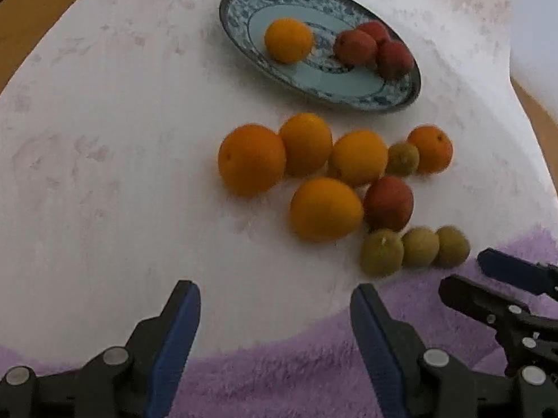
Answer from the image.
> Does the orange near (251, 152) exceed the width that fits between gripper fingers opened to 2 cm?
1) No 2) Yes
2) Yes
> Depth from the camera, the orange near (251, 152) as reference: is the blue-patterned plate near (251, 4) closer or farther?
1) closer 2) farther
2) farther
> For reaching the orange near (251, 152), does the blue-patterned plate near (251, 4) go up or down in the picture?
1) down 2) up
1) down
